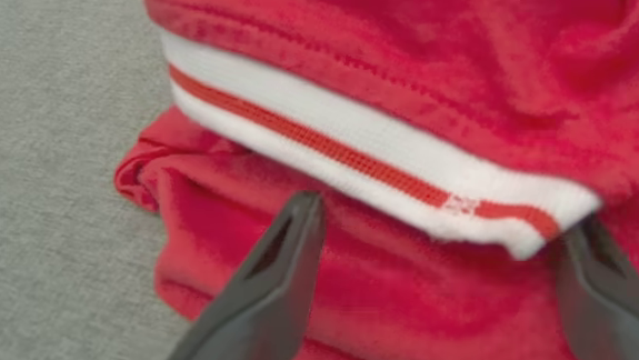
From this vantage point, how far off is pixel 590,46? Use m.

0.087

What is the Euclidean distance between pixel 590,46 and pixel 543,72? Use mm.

9

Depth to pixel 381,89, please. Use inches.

3.7

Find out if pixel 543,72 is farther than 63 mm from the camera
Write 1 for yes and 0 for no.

1

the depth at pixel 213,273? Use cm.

12.0

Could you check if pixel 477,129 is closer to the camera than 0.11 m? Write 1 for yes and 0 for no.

1

